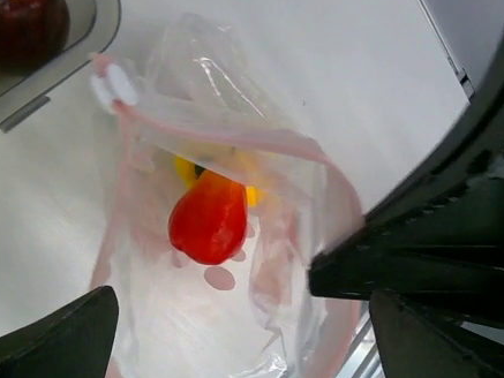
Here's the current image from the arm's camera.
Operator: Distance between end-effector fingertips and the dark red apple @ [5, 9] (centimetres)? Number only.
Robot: 24.5
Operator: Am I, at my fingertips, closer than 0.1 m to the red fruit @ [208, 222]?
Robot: Nope.
